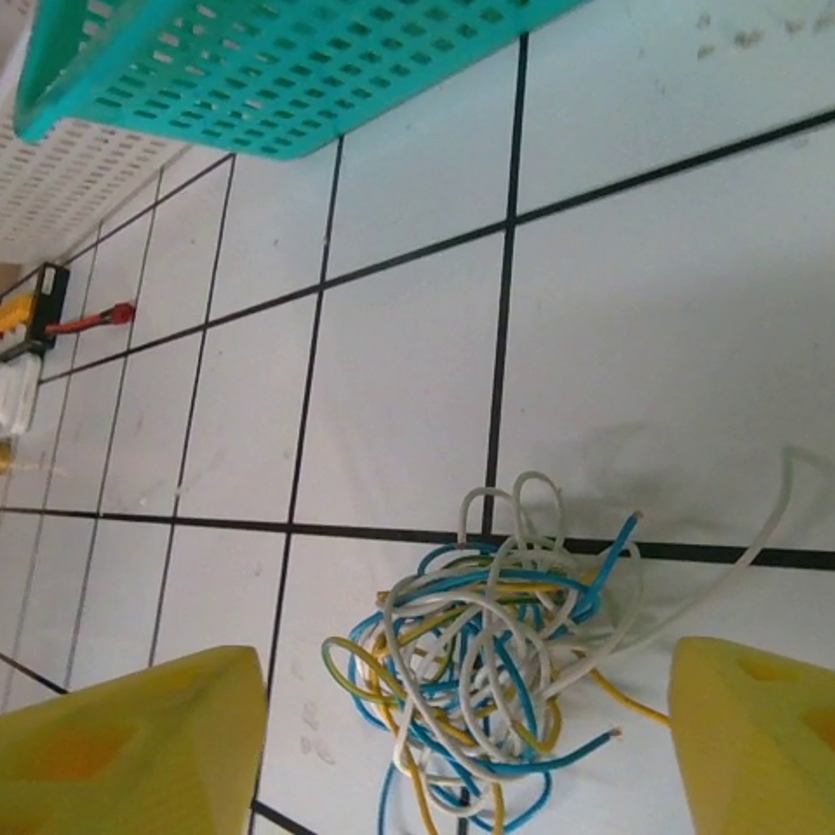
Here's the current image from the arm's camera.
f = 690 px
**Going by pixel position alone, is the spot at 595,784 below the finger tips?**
Yes.

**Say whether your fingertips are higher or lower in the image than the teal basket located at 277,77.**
The fingertips are lower in the image.

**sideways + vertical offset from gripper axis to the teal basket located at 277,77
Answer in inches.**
Aligning the claw with the teal basket located at 277,77 in gripper coordinates takes 2.5 inches to the left and 2.9 inches up.

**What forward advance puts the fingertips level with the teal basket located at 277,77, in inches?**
About 7.9 inches, forward only.

